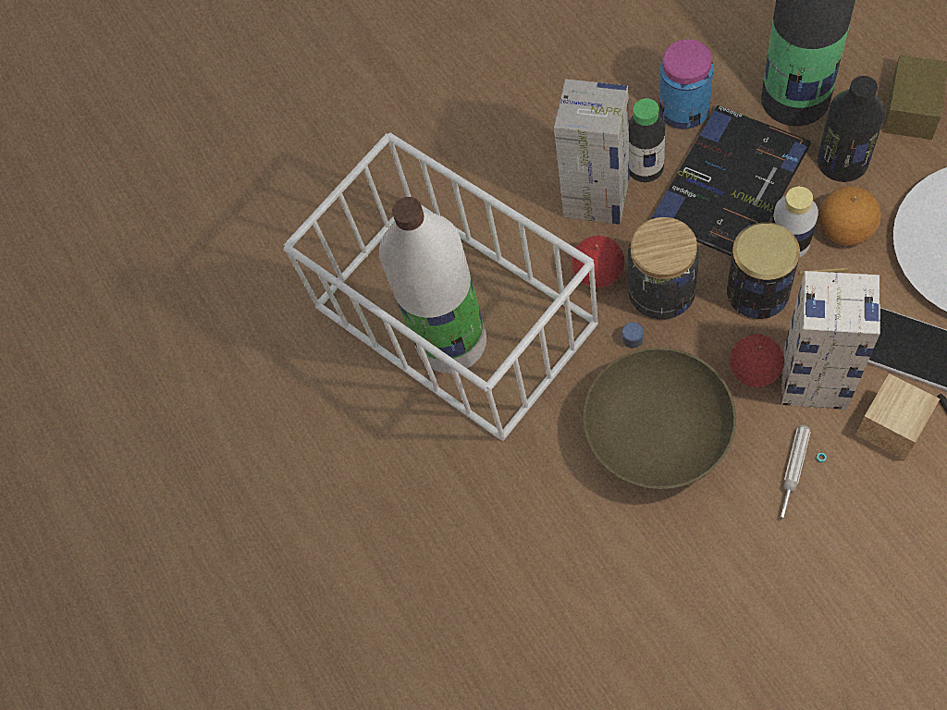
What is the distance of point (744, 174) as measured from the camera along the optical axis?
149.7cm

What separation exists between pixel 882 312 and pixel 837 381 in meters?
0.156

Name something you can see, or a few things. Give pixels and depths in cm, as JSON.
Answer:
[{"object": "jar", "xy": [662, 268], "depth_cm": 133.9}, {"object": "bottle", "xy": [433, 283], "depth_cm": 124.0}]

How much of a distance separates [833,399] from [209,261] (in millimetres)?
801

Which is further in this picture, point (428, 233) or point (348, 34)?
point (348, 34)

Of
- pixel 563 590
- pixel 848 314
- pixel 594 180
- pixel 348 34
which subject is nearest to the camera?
pixel 848 314

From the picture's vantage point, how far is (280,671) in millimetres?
1325

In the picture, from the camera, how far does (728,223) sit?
4.829ft

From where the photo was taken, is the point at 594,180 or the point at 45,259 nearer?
the point at 594,180

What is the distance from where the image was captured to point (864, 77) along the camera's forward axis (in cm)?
136.7

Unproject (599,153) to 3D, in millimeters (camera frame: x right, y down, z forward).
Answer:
(145, -231, 1366)

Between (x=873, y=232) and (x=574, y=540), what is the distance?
0.512 m

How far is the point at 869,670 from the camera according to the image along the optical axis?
1.248 metres

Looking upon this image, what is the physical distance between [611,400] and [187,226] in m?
0.618

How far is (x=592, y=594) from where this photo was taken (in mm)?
1317

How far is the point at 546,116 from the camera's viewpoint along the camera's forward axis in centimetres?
158.4

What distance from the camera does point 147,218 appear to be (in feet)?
5.240

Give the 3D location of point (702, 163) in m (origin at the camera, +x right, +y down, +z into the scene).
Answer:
(0.291, -0.244, 1.511)
